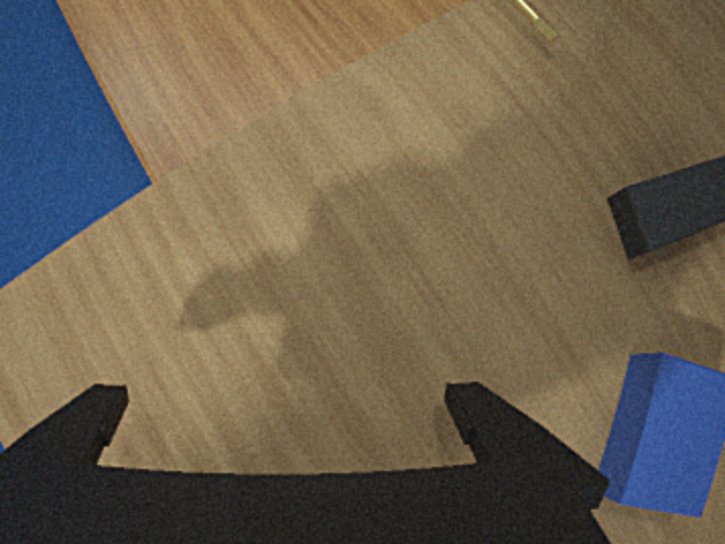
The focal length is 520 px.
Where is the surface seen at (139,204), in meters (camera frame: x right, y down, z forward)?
(-0.073, -0.022, 0.158)

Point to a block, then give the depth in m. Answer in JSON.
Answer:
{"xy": [667, 433], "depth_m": 0.135}

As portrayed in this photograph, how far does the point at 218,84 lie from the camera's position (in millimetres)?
167

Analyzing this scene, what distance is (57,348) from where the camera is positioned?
14.9 centimetres

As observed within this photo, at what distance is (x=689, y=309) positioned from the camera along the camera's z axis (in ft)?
0.538

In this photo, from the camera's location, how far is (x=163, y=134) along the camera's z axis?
0.163 metres

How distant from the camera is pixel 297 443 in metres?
0.149

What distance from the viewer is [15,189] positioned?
973 mm

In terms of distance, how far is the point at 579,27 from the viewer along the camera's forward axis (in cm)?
18.0

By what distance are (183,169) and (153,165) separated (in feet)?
0.037

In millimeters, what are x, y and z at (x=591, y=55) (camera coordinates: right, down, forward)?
(92, -81, 178)

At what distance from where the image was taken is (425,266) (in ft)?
0.527
